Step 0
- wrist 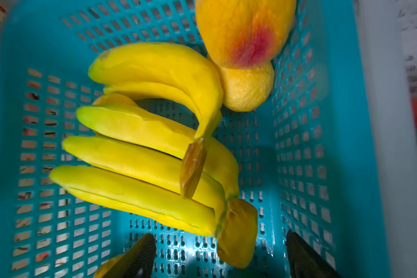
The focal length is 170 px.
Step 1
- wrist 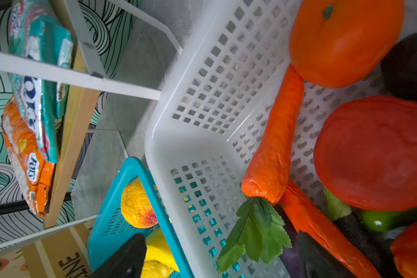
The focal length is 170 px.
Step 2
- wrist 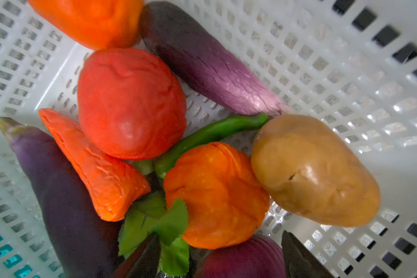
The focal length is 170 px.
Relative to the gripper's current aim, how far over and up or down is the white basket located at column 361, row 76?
It needs 7.5 cm right and 7.9 cm up.

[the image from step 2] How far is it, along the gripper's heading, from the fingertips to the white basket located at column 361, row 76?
3.0 cm in the pointing direction.

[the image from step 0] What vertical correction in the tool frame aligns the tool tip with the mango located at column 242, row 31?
Nudge it 9.9 cm up.

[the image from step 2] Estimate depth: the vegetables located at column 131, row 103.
Estimated at 10.0 cm.

